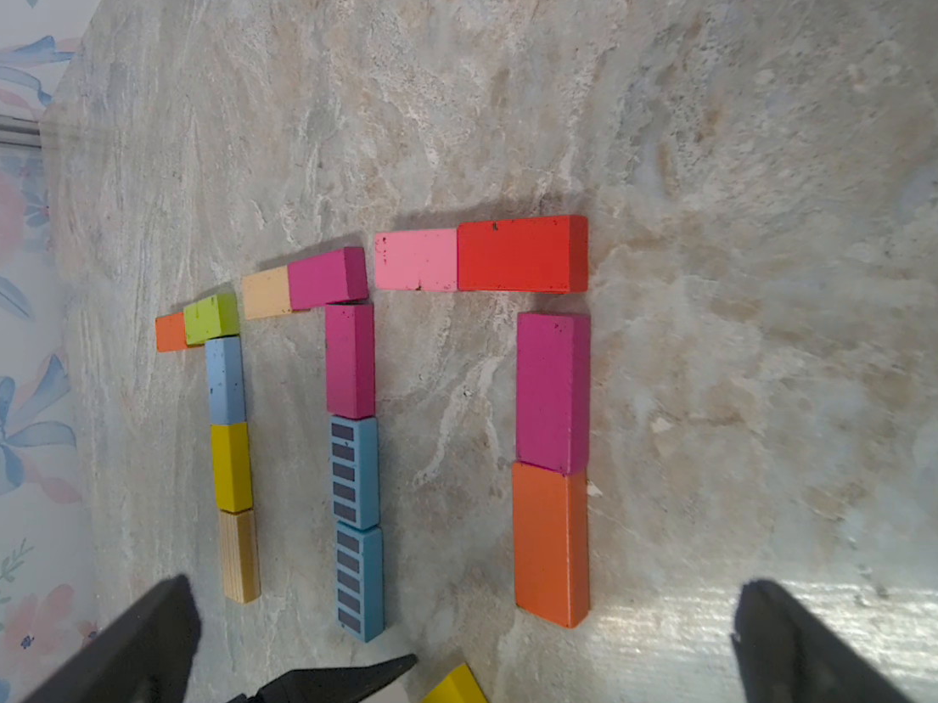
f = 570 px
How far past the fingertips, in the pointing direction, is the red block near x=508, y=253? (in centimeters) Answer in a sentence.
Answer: The forward offset of the red block near x=508, y=253 from the gripper's fingertips along the gripper's pointing direction is 17.1 centimeters.
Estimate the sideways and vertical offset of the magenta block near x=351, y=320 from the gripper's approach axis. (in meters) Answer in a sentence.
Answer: The in-plane displacement from the gripper axis to the magenta block near x=351, y=320 amounts to 0.075 meters to the left and 0.075 meters down.
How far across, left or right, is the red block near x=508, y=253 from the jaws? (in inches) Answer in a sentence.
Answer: Compared with the fingertips, the red block near x=508, y=253 sits off to the side by 0.5 inches to the right.
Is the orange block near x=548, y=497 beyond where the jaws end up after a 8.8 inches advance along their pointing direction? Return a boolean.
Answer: False
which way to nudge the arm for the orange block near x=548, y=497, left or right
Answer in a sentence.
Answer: To reach the orange block near x=548, y=497, the hand has to go right.
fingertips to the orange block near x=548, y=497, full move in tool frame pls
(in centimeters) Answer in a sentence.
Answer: The fingertips will meet the orange block near x=548, y=497 after a gripper-frame move of 2.9 centimeters to the right, 9.6 centimeters down and 11.9 centimeters forward.
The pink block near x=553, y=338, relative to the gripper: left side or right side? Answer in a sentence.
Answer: Measured against the claw, the pink block near x=553, y=338 lies right.
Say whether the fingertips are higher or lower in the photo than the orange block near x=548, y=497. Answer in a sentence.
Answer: In the photo, the fingertips appear lower than the orange block near x=548, y=497.
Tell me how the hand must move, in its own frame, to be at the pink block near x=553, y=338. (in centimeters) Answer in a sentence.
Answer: The fingertips will meet the pink block near x=553, y=338 after a gripper-frame move of 3.1 centimeters to the right, 3.8 centimeters down and 14.4 centimeters forward.
